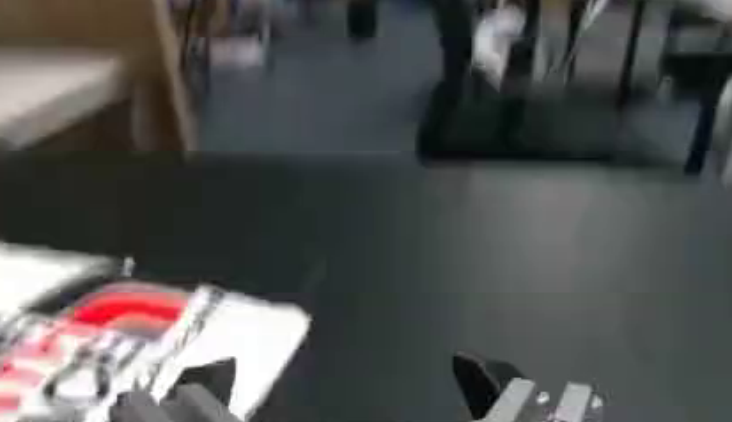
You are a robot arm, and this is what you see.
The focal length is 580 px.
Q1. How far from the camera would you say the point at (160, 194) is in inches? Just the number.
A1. 22.2

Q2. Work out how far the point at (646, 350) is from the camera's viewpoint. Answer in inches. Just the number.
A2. 13.7

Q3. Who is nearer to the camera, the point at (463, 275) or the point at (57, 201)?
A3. point at (463, 275)

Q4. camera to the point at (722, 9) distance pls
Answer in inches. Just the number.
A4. 55.2

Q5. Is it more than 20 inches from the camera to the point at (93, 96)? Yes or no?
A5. yes

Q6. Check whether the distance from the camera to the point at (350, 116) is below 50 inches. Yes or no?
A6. no

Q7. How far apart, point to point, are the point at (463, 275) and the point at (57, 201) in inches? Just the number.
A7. 16.1

